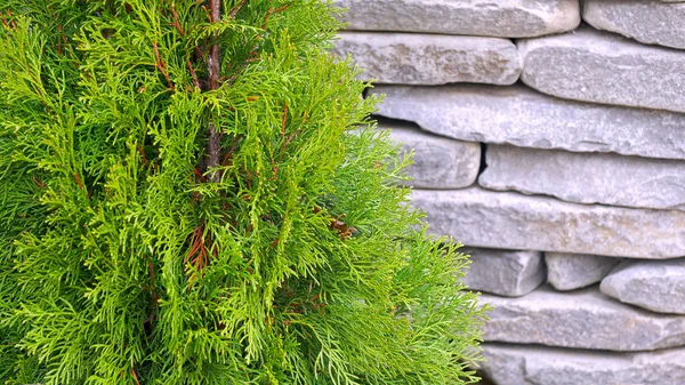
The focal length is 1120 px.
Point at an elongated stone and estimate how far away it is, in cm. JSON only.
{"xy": [429, 57], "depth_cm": 154.4}
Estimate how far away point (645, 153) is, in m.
1.553
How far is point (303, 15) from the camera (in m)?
1.205
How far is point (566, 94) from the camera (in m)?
1.543
